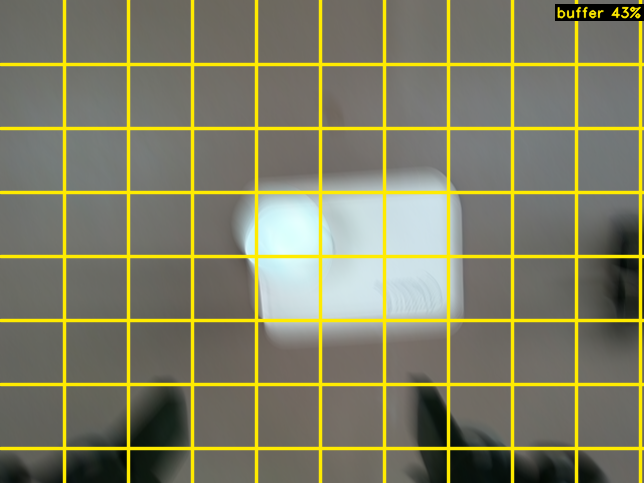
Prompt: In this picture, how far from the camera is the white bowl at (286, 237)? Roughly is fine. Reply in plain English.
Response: Around 571 mm.

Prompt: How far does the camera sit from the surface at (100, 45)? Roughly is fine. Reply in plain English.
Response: 549 mm, roughly.

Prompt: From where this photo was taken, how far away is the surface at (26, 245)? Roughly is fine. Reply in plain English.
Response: 589 mm or so.

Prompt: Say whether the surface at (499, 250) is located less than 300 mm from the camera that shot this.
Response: Nope.

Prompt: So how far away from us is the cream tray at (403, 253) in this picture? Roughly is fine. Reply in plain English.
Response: Looks like 592 mm.

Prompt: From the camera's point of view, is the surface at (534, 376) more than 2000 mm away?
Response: Nope.

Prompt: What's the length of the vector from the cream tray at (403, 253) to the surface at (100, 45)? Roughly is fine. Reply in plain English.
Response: My estimate is 530 mm.

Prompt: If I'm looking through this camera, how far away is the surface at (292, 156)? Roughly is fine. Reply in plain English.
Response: Maybe 572 mm.

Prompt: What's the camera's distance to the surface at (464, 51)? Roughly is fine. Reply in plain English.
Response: It's roughly 552 mm from the lens.

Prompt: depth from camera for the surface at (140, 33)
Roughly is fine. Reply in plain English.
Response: About 547 mm from the camera.

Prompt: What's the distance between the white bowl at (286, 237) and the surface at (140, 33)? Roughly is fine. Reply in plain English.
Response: roughly 355 mm

